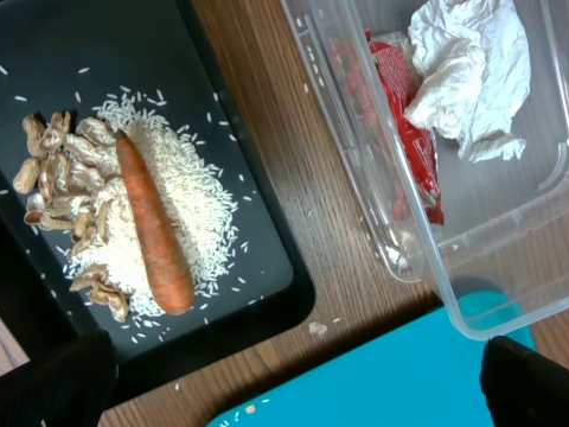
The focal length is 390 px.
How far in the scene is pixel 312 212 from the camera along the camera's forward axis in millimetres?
291

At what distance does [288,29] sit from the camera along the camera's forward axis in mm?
259

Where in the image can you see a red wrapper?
[406,131]

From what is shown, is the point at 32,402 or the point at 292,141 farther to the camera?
the point at 292,141

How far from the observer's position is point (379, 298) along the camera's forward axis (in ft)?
1.031

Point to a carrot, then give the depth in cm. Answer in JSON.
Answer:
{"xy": [153, 237], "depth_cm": 25.4}

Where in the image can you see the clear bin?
(536, 255)

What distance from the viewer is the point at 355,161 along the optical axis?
28.1 centimetres

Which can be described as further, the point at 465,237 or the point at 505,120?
the point at 465,237

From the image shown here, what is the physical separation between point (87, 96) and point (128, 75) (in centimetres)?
3.0

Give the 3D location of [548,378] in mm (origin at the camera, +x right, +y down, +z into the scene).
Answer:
(50, 31, 70)

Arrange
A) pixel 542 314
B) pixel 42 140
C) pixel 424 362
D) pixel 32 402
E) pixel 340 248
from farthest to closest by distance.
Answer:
pixel 424 362 → pixel 340 248 → pixel 42 140 → pixel 542 314 → pixel 32 402

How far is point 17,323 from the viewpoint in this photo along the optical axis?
0.817 ft

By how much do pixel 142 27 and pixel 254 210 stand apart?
13.9 cm

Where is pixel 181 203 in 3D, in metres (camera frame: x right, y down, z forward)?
(-0.071, -0.007, 0.270)

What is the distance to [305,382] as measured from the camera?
32.0 cm

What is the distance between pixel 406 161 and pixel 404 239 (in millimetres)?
132

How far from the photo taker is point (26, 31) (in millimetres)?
242

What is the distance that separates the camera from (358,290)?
1.018 feet

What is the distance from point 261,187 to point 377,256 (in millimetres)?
108
